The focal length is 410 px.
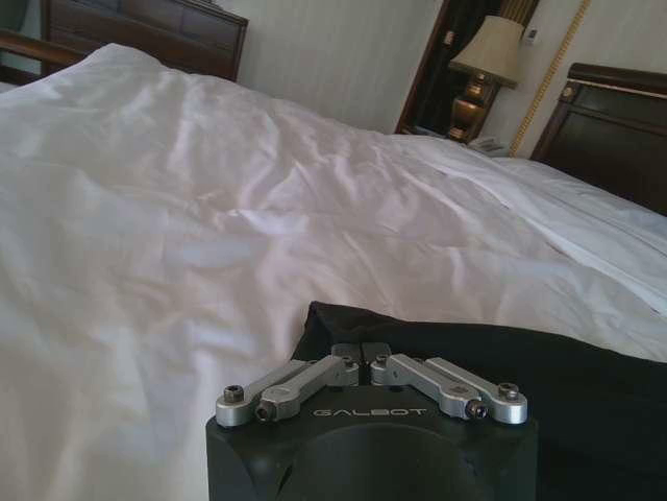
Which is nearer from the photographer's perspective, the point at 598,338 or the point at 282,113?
the point at 598,338

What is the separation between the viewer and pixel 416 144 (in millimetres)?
1604

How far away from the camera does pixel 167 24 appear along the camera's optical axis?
8.499 feet

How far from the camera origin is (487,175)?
1.210 m

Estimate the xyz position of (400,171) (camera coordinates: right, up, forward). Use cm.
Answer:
(18.2, 23.3, 113.9)

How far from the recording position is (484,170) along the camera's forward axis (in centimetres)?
125.3

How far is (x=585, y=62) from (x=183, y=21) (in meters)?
2.375

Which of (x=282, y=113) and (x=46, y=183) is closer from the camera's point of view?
(x=46, y=183)

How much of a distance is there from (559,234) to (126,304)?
2.981ft

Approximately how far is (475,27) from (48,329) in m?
3.978

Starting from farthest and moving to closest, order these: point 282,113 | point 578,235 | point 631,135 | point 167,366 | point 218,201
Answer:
point 631,135 → point 282,113 → point 578,235 → point 218,201 → point 167,366

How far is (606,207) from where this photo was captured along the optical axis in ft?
4.915

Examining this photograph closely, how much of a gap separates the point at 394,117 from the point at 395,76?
35.5 cm

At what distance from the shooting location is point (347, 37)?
3388 millimetres

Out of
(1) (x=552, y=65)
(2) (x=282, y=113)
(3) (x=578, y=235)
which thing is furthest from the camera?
(1) (x=552, y=65)

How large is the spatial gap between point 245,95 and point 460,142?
1.719 m

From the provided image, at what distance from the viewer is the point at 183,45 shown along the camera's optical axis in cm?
266.8

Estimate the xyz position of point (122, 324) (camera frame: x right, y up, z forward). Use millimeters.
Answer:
(-146, -47, 281)

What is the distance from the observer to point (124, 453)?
204 millimetres

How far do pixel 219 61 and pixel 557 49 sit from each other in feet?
6.890

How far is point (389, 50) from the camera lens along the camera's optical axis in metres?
3.533

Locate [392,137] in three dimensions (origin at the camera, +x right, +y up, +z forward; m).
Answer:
(0.252, 0.520, 1.805)

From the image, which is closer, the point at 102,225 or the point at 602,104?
the point at 102,225
